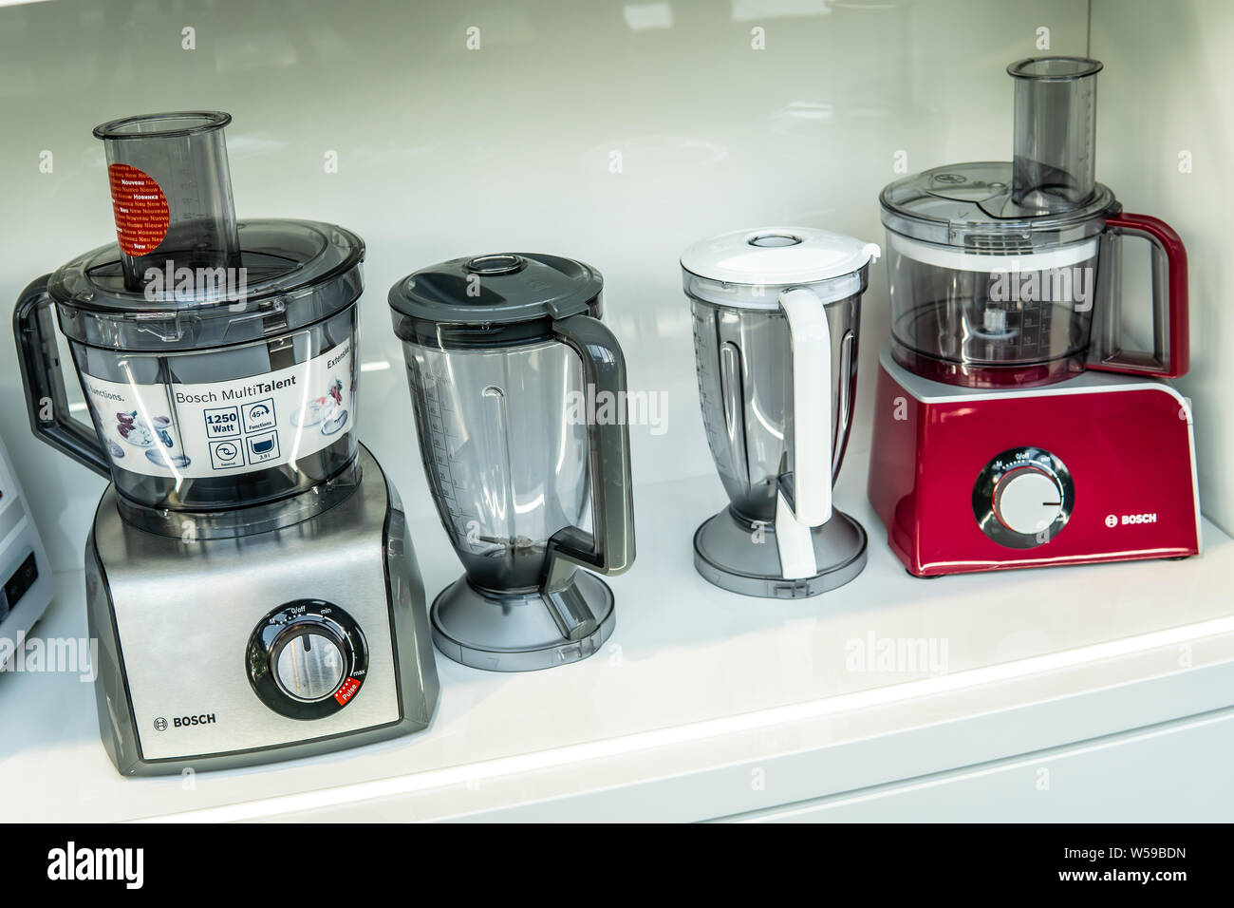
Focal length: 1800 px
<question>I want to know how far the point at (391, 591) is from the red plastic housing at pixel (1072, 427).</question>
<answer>Somewhere around 0.5 metres.</answer>
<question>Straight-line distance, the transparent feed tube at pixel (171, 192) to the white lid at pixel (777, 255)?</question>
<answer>I'd say 0.4 metres.</answer>
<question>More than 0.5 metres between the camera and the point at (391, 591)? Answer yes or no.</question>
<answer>Yes</answer>
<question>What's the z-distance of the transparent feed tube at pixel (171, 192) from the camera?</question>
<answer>Its depth is about 1.1 metres.</answer>
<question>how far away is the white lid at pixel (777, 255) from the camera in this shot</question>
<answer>Estimated at 1.2 metres.</answer>
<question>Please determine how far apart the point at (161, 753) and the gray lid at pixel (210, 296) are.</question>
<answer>Around 0.3 metres.</answer>
